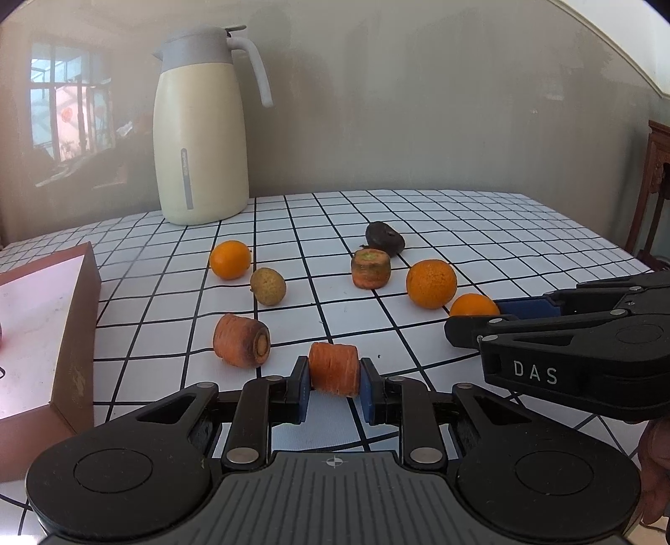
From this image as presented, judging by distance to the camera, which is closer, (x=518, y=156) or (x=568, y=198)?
(x=518, y=156)

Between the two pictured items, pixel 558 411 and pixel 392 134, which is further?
pixel 392 134

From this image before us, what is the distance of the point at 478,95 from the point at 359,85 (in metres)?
0.255

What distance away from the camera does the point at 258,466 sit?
58 millimetres

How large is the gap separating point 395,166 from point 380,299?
1.279 ft

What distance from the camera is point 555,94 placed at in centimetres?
51.5

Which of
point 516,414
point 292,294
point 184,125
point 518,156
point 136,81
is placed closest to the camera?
point 516,414

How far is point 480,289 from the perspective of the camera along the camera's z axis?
0.260 metres

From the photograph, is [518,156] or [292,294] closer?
[292,294]

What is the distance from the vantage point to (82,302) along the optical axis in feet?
0.589

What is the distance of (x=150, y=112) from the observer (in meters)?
0.400

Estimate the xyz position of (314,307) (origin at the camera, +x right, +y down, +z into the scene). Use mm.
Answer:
(-16, 13, 237)

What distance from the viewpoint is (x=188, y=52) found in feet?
0.902

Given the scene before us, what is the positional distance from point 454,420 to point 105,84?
64.5 centimetres

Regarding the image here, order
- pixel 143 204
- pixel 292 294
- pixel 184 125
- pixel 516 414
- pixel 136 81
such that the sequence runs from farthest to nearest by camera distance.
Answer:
1. pixel 143 204
2. pixel 136 81
3. pixel 184 125
4. pixel 292 294
5. pixel 516 414

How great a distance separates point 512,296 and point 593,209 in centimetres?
85.6

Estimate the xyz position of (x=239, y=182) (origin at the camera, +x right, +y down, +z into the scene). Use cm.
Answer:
(-13.2, -14.7, 40.2)

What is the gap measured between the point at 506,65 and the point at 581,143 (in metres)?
0.352

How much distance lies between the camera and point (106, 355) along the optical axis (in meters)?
0.178

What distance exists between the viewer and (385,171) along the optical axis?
1.801 ft

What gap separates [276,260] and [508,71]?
2.101 feet

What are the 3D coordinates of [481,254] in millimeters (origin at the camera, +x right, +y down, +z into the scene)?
(164, -39, 324)

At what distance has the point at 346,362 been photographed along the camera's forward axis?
145 mm
